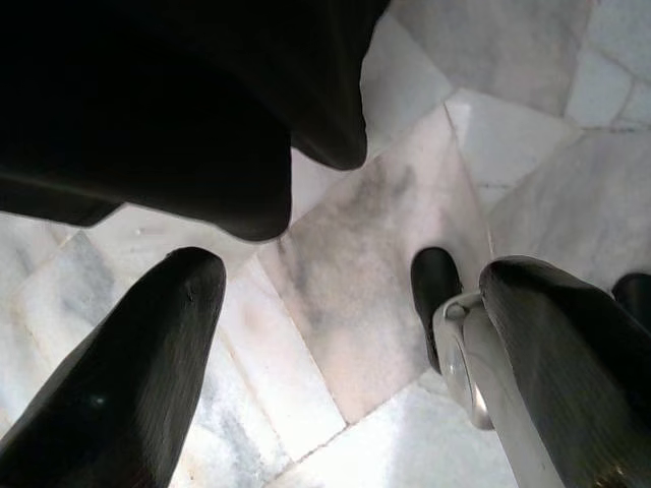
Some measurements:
Q1. Guess how far the surface at column 392, row 384 is from the lens.
[a] 25.0 inches
[b] 37.2 inches
[c] 16.8 inches
A1. a

Q2. The surface at column 473, row 45 — depth?
[a] 24.0 inches
[b] 11.0 inches
A2. a

Q3. Please report the distance between the lens and the surface at column 299, row 276.
[a] 25.8 inches
[b] 15.4 inches
[c] 5.5 inches
[d] 9.2 inches
A3. a

Q4. Is the surface at column 520, row 281 more in the foreground than the surface at column 441, row 279?
[a] Yes
[b] No
A4. a

